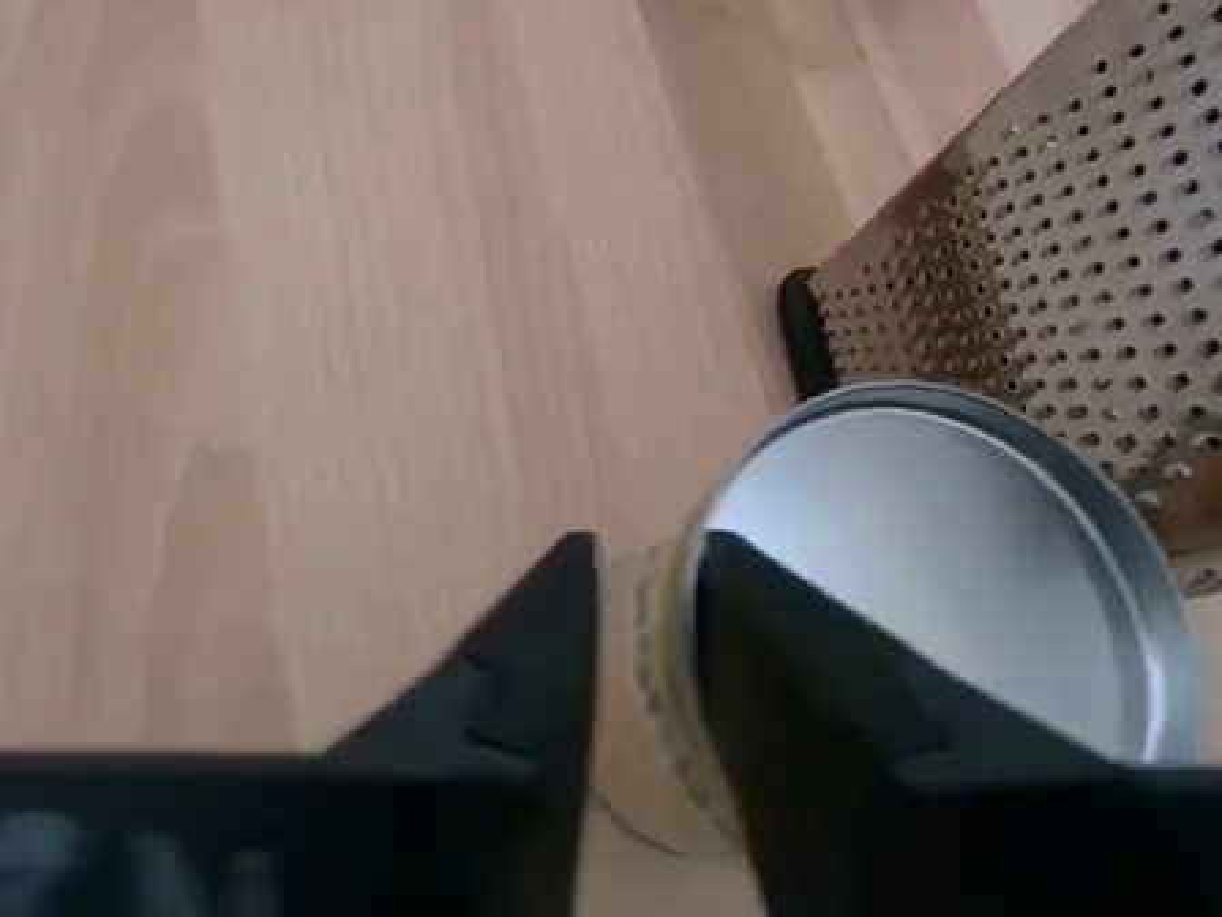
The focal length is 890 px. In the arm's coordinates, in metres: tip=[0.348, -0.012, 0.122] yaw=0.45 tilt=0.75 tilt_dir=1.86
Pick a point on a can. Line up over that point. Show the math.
Can: pixel (909, 495)
Spot straight below the gripper: (551, 662)
Offset right in the image ~ 0.034 m
Offset up in the image ~ 0.011 m
Image right, in the arm's axes = (cos(yaw), sin(yaw)) = (cos(0.45), sin(0.45)) = (0.900, 0.435)
Image up, in the arm's axes = (-sin(yaw), cos(yaw)) = (-0.435, 0.900)
Move = offset right * image right + offset up * image up = 0.034 * (0.900, 0.435) + 0.011 * (-0.435, 0.900) = (0.026, 0.025) m
Target = tip + move = (0.348, -0.012) + (0.026, 0.025) = (0.374, 0.013) m
Length of the move = sqrt(0.026**2 + 0.025**2) = 0.036 m
Lined up before moving (within 0.02 m)? 0.036 >= 0.02, so no
